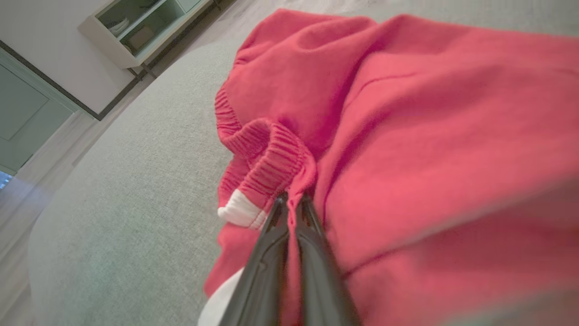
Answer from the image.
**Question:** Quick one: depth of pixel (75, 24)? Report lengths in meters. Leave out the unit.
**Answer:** 1.429

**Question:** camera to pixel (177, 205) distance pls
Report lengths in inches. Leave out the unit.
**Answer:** 6.7

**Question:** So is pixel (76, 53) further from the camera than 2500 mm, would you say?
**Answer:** Nope.

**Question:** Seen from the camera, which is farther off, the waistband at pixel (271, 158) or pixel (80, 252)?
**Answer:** pixel (80, 252)

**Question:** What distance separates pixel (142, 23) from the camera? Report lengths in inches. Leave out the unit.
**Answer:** 63.8

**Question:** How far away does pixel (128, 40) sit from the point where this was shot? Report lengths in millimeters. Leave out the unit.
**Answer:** 1575

